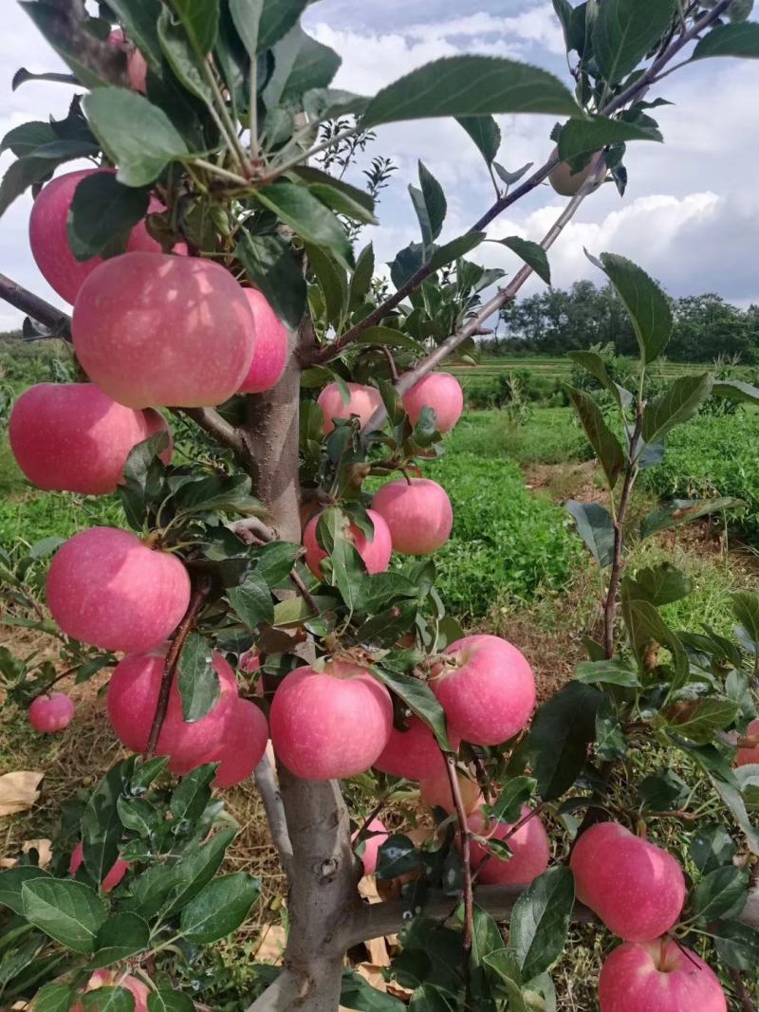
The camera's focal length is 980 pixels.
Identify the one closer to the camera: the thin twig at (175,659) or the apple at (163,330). the apple
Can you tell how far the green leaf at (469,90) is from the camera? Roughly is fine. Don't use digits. three hundred ninety-two millimetres
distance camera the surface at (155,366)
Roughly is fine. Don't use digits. four hundred seventy-eight millimetres
